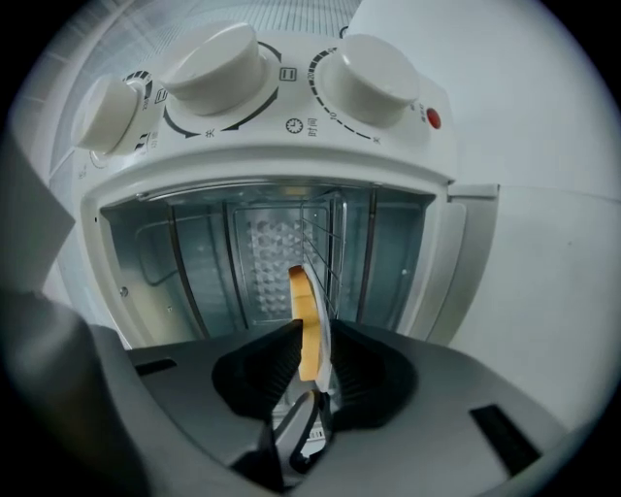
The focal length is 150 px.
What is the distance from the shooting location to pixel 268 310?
35.2cm

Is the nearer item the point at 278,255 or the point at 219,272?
the point at 219,272

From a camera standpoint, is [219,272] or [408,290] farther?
[219,272]

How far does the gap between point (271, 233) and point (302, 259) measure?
9.2 centimetres

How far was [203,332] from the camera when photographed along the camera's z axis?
5.27 inches

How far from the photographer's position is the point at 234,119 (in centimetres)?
3.9

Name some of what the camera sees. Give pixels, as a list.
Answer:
- food (304,312)

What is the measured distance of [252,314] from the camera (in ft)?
1.129

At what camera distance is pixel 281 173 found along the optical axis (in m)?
0.054

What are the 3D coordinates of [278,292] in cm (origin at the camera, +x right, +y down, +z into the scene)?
(-8.1, 11.0, 34.5)

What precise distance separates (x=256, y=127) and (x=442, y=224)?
11.7 cm

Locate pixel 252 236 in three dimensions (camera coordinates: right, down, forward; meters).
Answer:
(-0.122, -0.023, 0.289)

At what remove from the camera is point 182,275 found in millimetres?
113

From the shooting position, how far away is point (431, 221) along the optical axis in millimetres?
85

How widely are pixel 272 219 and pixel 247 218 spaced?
0.048 meters

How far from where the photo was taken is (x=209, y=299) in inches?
10.73

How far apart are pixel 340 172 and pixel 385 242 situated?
108 mm

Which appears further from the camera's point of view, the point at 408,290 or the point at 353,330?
the point at 408,290
